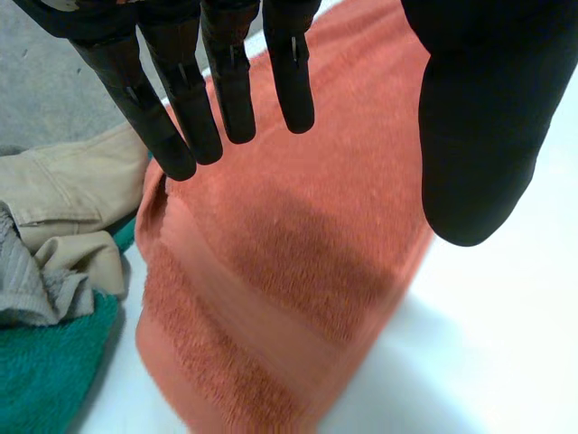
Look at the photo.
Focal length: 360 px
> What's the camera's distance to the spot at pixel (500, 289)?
163 mm.
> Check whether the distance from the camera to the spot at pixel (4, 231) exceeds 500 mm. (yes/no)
No.
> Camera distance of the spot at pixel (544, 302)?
155 mm.
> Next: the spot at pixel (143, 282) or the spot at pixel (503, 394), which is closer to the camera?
The spot at pixel (503, 394).
